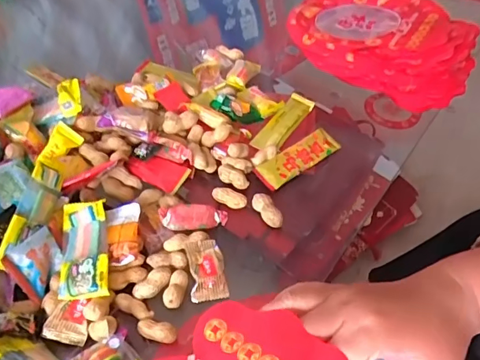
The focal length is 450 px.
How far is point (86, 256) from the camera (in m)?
0.362
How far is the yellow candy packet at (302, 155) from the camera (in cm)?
49.0
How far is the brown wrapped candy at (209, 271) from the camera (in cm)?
39.6
